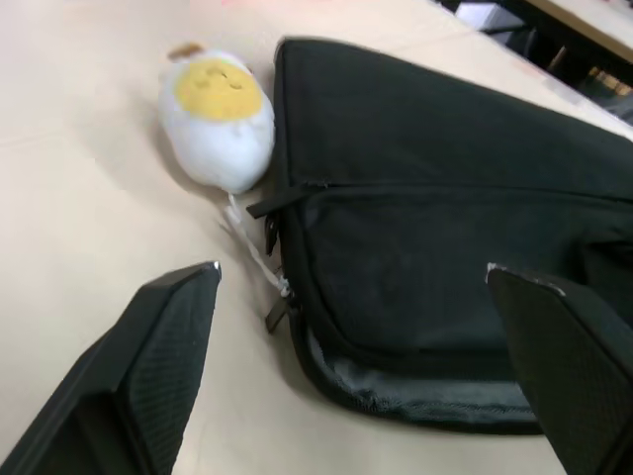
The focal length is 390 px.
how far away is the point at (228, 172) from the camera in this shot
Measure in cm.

21.9

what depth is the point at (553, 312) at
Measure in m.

0.074

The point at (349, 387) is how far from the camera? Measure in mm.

159

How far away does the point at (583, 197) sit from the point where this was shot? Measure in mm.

249

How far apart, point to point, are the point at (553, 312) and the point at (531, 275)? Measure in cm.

1.2

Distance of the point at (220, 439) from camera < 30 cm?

Yes.

